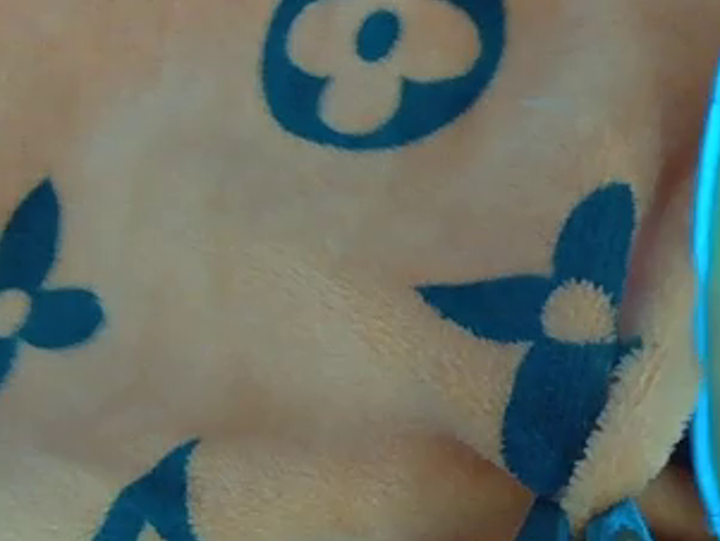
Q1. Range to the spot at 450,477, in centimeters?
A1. Roughly 15.0 cm.

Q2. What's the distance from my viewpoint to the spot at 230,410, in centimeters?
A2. Looks like 16.3 cm.

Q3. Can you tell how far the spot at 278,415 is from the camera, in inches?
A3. 6.3 in, roughly.

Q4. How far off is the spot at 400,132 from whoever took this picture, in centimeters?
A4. Roughly 17.1 cm.

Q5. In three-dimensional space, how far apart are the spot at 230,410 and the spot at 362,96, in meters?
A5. ~0.054 m

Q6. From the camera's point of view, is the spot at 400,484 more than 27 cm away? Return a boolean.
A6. false

